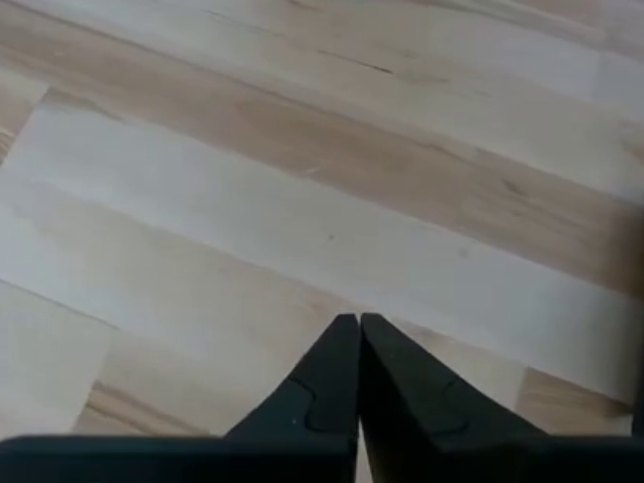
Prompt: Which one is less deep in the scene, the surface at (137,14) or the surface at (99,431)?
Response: the surface at (99,431)

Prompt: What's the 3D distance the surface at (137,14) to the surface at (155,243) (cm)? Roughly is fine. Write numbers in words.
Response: twelve centimetres

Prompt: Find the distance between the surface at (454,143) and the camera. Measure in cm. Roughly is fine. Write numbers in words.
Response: twenty-three centimetres

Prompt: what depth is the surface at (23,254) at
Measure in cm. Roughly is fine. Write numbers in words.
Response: twenty centimetres

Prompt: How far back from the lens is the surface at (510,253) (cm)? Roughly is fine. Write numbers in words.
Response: twenty-two centimetres

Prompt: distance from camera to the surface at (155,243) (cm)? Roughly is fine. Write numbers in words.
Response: twenty-one centimetres

